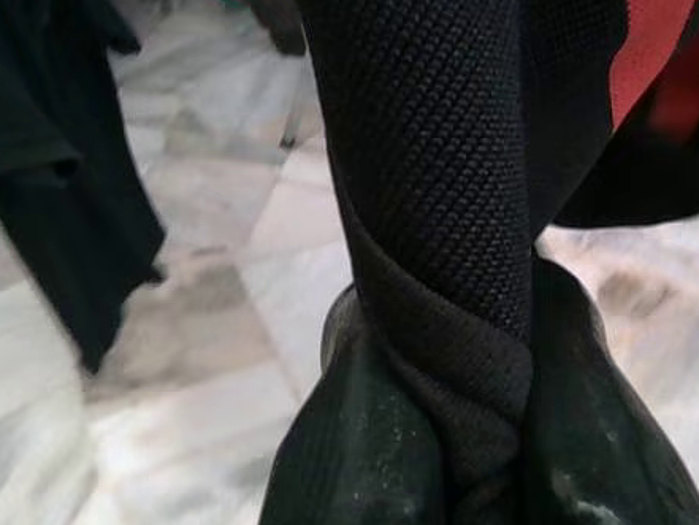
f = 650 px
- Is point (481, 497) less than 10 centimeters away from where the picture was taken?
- Yes.
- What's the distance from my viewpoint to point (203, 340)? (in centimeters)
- Around 103.2 centimeters.
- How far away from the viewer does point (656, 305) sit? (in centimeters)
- Around 92.0 centimeters.
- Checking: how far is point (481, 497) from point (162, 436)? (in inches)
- Around 37.2 inches.
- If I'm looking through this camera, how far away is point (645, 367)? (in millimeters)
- Around 864 millimeters.
